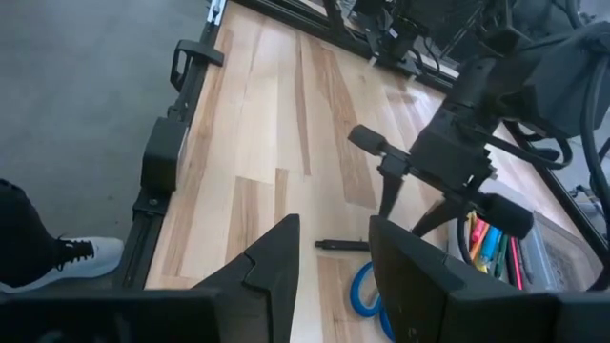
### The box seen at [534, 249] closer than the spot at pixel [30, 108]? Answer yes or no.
yes

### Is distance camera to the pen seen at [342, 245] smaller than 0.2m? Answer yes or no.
no

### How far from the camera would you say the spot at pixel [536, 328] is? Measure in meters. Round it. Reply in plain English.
Maybe 0.04m.

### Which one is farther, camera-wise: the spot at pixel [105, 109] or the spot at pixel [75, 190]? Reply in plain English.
Looks like the spot at pixel [105, 109].

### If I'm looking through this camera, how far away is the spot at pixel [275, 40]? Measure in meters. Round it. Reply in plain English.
About 0.54m from the camera.

